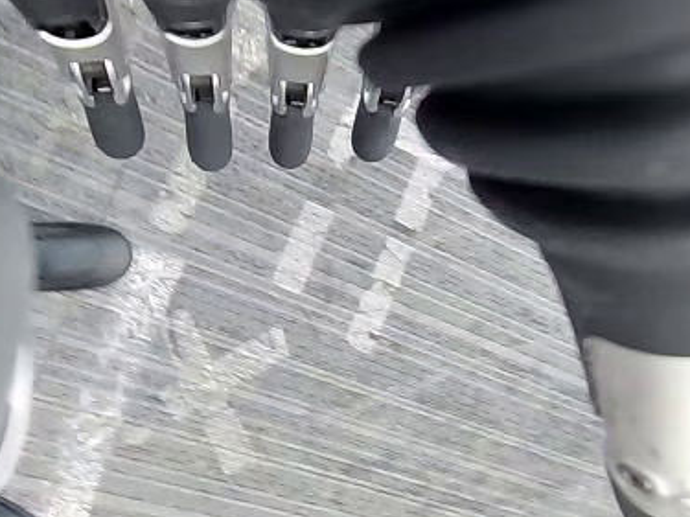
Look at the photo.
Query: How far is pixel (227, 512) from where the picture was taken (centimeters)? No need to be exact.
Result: 59
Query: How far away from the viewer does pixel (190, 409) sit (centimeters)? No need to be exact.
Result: 57
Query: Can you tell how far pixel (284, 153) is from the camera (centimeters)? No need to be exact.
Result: 17
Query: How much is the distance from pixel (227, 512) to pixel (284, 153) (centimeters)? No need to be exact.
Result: 52
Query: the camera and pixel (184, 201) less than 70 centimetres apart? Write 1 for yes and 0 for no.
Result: 1
